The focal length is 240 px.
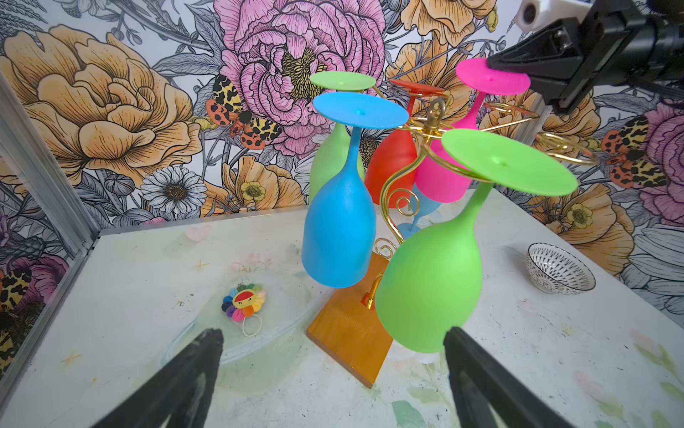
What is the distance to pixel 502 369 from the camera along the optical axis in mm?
72

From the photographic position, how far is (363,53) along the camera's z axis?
509 millimetres

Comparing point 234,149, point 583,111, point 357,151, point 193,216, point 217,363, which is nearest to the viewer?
point 217,363

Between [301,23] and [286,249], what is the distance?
418mm

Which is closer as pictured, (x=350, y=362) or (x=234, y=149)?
(x=350, y=362)

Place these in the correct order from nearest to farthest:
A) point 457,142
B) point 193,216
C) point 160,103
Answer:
point 457,142
point 160,103
point 193,216

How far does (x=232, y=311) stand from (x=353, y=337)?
200 mm

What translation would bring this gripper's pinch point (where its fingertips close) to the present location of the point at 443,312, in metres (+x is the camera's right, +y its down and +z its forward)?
(0.088, 0.028, 0.095)

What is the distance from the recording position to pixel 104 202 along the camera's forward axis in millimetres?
517

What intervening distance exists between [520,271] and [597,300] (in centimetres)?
14.4

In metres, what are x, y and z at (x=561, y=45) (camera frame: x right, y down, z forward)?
(0.240, -0.158, 0.253)

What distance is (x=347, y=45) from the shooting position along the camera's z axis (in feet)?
1.611

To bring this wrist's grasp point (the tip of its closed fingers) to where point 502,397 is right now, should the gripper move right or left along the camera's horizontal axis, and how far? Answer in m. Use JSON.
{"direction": "right", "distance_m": 0.048}

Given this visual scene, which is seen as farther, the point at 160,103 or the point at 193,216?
the point at 193,216

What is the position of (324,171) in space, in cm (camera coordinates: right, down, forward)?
(-1.2, -4.2, 31.1)

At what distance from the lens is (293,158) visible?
593 mm

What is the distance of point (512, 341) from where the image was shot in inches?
16.61

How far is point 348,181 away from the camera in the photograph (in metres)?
0.219

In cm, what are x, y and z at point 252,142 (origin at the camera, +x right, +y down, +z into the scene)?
(-18.2, -13.3, 54.3)

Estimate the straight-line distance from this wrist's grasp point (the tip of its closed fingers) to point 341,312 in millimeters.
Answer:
335

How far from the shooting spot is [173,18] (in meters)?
0.392

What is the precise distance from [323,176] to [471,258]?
19.0 cm

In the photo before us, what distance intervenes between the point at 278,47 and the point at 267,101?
0.097 meters

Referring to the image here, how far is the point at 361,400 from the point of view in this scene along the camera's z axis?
33.7 cm

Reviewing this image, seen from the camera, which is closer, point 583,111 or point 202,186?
point 202,186

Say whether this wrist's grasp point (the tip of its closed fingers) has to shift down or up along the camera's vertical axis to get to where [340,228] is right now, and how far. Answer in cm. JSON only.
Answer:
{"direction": "up", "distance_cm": 3.2}

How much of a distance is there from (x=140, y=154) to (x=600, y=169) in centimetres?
109.5
